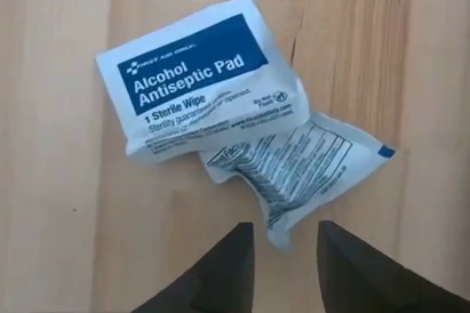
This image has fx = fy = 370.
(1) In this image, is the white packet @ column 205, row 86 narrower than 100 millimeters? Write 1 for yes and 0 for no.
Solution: 1
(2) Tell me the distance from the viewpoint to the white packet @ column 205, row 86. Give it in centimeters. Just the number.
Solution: 10.3
